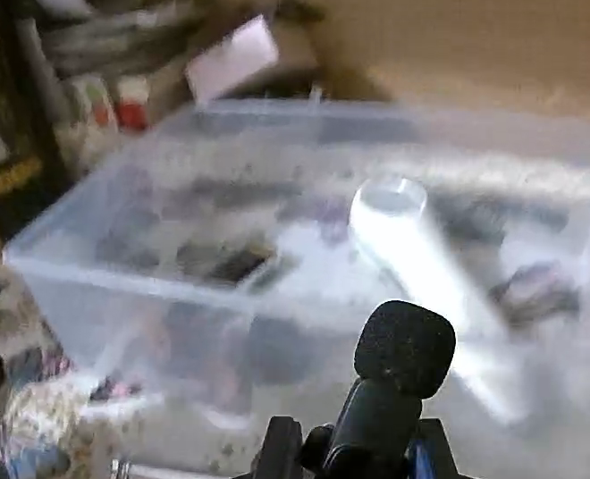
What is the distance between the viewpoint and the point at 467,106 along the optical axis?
385 millimetres

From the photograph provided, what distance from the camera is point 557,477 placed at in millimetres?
157

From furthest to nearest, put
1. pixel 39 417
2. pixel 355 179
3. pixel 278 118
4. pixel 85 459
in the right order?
1. pixel 355 179
2. pixel 278 118
3. pixel 39 417
4. pixel 85 459

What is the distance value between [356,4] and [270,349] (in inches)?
11.52

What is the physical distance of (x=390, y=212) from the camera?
257 mm

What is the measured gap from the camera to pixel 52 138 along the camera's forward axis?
0.373 metres

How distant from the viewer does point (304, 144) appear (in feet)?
1.062

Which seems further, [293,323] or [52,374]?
[52,374]

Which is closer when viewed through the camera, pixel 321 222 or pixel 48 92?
pixel 321 222

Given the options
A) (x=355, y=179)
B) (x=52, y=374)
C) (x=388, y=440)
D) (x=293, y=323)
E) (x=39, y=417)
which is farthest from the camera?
(x=355, y=179)

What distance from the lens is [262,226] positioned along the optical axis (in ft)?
1.092

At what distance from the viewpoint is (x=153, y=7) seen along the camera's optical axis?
1.250 ft

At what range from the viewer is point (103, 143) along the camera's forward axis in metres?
0.383

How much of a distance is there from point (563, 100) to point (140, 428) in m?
0.339

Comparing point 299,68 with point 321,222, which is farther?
point 299,68

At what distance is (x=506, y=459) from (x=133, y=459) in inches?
5.62

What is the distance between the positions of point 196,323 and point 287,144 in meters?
0.169

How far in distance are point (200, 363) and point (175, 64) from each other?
0.807 feet

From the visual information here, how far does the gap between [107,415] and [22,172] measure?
206mm

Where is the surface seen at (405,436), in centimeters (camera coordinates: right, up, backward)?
(2.1, -3.8, -10.2)

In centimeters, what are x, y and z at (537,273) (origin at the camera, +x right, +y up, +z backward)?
(12.2, -1.6, -26.0)

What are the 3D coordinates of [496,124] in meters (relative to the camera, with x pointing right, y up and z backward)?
(0.097, 0.058, -0.254)

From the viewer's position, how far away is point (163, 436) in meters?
0.212
